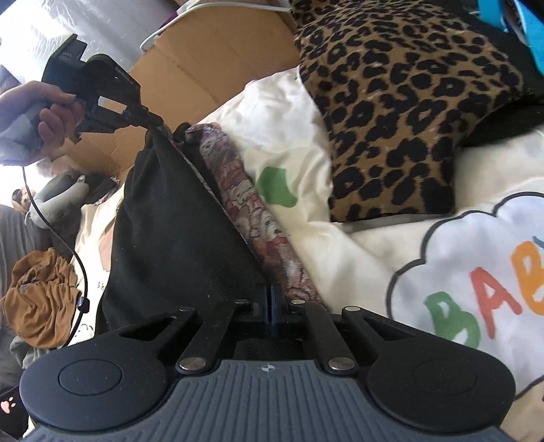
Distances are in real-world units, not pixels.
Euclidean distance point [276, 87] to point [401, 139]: 26.3 cm
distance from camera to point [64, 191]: 66.0 cm
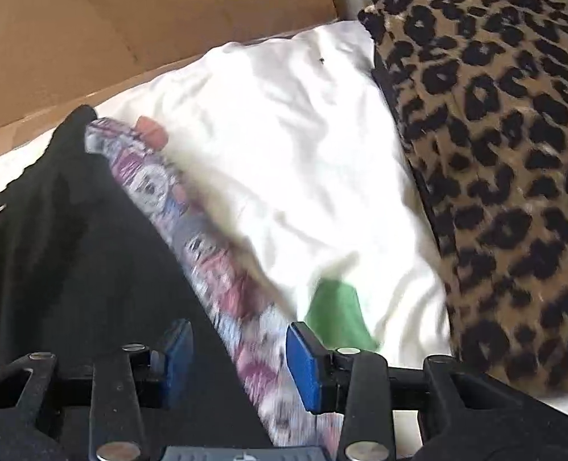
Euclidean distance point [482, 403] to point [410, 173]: 20.5 cm
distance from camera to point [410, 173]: 26.3 cm
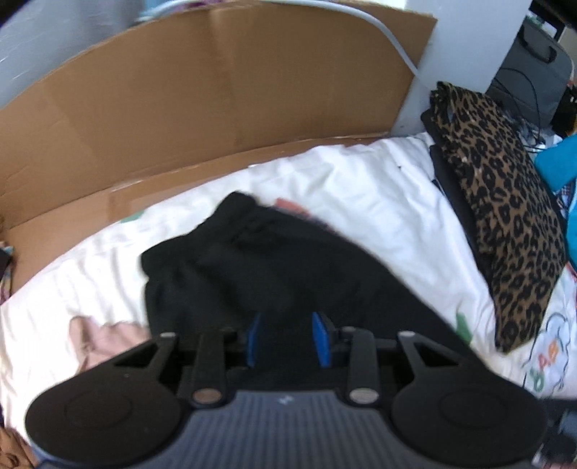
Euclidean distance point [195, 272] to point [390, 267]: 19.4 cm
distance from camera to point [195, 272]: 22.2 cm
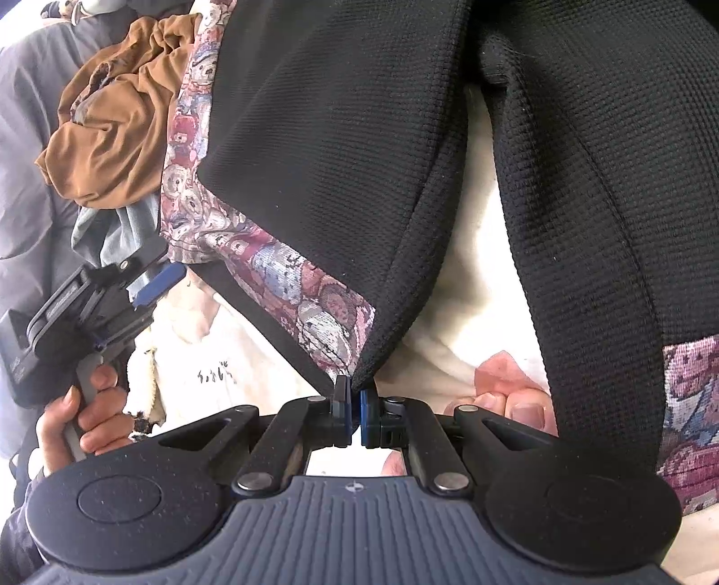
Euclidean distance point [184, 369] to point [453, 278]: 36.2 cm
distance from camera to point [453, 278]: 12.3 cm
